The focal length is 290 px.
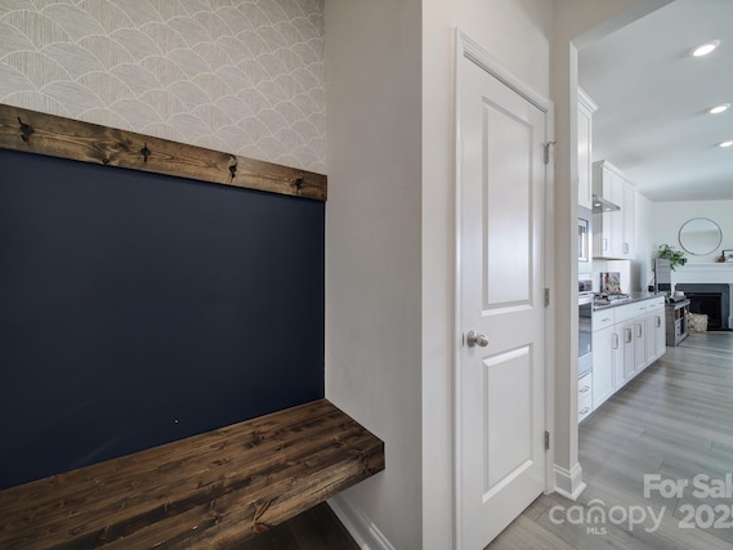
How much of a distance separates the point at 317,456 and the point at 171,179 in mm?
1289

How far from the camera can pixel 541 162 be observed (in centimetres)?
153

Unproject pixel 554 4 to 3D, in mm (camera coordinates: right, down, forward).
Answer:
(1043, -1504, 1598)

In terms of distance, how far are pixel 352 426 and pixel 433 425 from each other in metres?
0.44

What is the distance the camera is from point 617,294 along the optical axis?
391 cm

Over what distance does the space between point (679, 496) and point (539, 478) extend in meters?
0.78

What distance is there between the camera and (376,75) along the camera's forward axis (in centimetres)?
123

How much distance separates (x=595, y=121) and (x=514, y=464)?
3282mm

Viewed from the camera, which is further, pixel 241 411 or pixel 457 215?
pixel 241 411

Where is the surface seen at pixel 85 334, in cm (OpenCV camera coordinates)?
(-105, 22, 106)

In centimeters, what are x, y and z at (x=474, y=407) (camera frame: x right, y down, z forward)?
(45, 55, 119)

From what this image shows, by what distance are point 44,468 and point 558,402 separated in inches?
88.5

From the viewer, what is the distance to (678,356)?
409cm

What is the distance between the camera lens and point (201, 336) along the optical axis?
1285 mm

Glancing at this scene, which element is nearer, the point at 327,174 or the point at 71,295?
the point at 71,295

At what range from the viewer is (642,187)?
5.15 metres

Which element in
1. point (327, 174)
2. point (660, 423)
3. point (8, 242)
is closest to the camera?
point (8, 242)

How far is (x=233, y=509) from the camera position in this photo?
2.89ft

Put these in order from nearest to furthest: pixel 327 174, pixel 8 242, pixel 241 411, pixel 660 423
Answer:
pixel 8 242
pixel 241 411
pixel 327 174
pixel 660 423

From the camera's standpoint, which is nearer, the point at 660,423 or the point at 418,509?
the point at 418,509

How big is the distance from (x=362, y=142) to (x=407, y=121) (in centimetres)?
31

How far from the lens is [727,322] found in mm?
5921

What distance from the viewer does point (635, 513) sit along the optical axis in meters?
1.44
